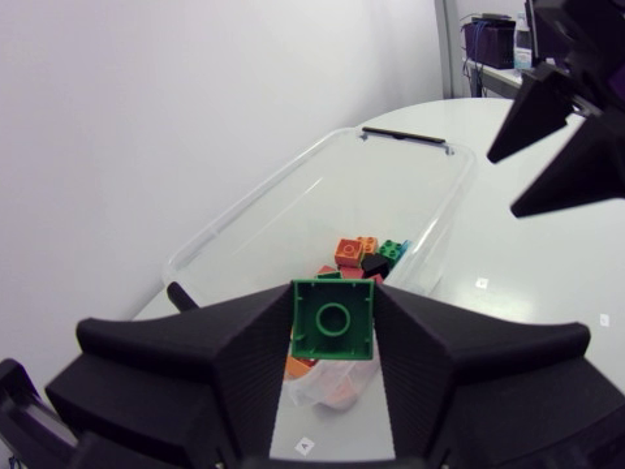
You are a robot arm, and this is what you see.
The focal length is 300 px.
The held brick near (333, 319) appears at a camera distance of 4.2 inches.
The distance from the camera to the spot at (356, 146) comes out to 14.0 inches.
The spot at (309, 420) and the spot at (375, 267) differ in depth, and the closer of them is the spot at (309, 420).
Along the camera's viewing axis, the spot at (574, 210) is 14.2 inches out.
